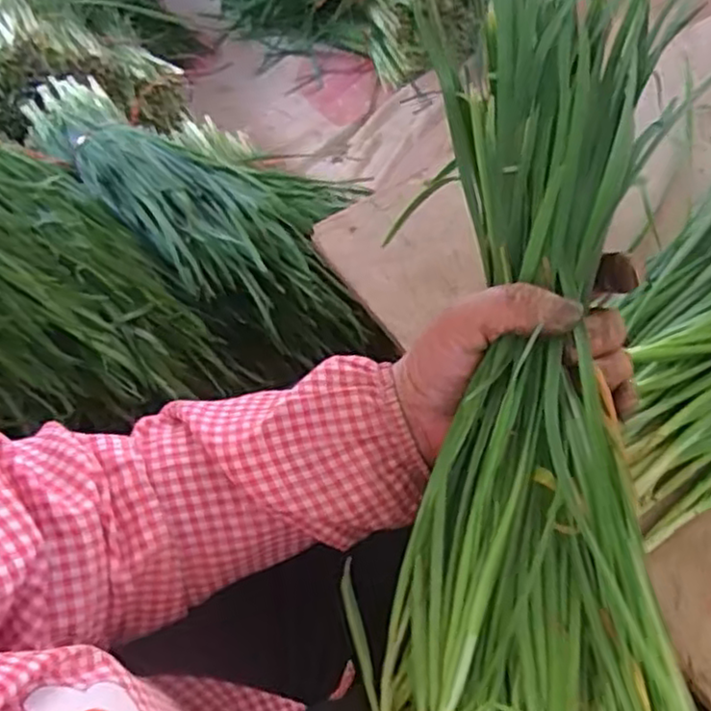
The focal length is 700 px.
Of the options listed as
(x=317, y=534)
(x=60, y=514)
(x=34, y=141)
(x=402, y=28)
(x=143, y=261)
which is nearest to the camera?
(x=60, y=514)

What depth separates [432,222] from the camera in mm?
579

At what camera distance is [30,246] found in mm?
681

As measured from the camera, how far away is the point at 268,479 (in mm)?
312

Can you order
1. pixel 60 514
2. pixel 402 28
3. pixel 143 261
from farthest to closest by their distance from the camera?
pixel 402 28 → pixel 143 261 → pixel 60 514

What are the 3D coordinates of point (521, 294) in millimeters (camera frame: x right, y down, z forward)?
(69, -24, 285)

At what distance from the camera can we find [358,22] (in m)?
1.280

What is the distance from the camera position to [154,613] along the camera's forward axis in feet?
1.104

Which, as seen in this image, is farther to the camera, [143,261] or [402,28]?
[402,28]

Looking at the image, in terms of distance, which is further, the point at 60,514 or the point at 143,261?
the point at 143,261

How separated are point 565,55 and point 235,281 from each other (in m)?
0.542

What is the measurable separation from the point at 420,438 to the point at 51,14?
103.7cm

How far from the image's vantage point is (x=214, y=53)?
1382 mm

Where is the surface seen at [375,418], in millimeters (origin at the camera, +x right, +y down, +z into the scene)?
(10, 30, 321)

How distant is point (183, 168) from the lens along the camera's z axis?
0.878 metres

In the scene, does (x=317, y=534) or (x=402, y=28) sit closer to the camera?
(x=317, y=534)

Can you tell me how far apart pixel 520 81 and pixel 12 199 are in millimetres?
563

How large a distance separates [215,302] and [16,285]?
0.196 meters

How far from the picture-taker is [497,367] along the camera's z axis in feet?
0.965

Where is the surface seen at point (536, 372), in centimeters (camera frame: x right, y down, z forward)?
(7.4, 0.8, 27.9)

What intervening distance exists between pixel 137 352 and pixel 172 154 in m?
0.312

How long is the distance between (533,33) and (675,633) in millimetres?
333

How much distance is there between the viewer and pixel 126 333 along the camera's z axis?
70.0 centimetres
